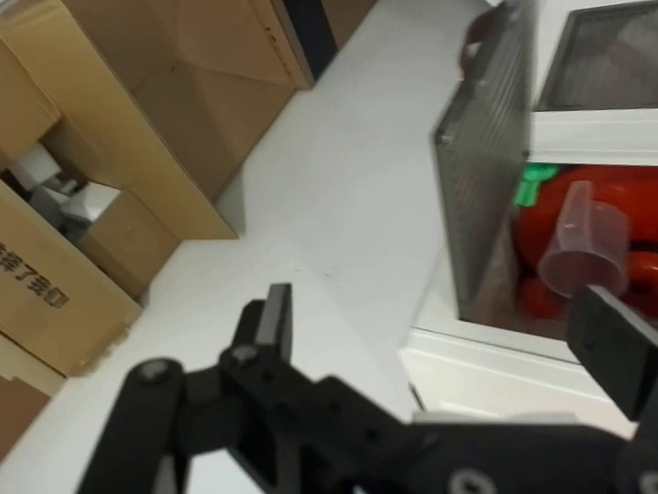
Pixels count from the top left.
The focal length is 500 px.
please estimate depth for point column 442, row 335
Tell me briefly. About 40.8 cm from the camera.
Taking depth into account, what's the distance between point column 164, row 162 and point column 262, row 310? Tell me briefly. The distance is about 86.4 cm.
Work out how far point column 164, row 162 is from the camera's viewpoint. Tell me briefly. 93.7 cm or so.
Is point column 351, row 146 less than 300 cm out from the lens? yes
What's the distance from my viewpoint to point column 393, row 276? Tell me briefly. 87.2 cm or so.
